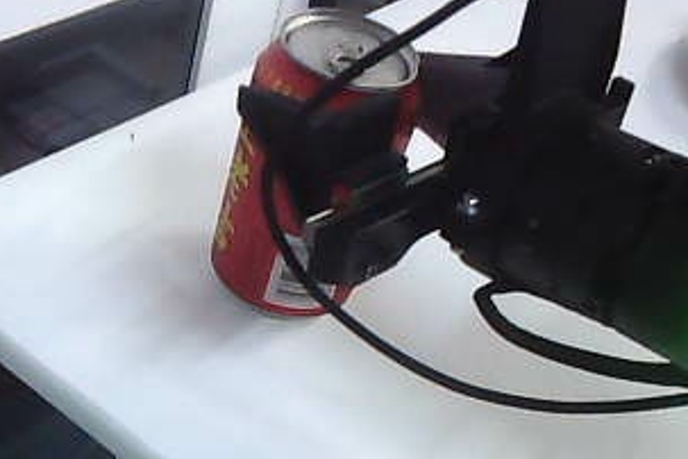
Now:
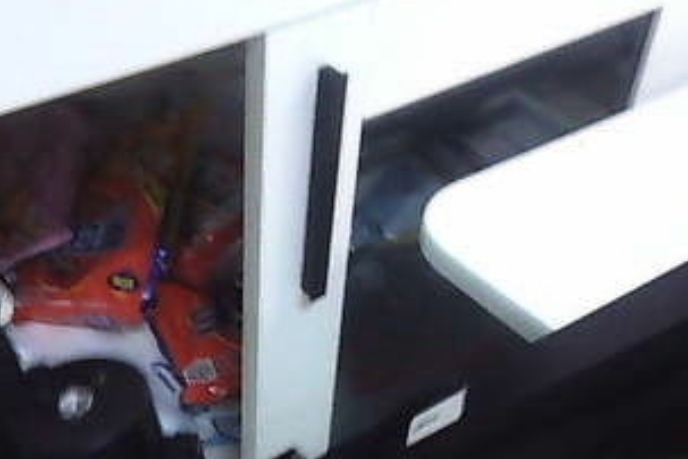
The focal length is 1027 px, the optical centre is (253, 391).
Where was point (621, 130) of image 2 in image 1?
[182, 120]
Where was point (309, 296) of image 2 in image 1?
out of view
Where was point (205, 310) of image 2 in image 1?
out of view
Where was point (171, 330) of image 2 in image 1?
out of view
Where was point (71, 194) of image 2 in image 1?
out of view
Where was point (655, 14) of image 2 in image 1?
out of view
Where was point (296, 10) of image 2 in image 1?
out of view
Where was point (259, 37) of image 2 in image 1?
out of view
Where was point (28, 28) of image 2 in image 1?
out of view
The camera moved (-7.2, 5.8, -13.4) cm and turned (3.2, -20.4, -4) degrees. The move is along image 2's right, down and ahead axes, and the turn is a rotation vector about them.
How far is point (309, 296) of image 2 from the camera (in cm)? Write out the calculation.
In image 1: out of view, so can't triangulate
Depth ≈ 63.7 cm
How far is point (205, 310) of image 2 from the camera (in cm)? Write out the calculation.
In image 1: out of view, so can't triangulate
Depth ≈ 87.0 cm
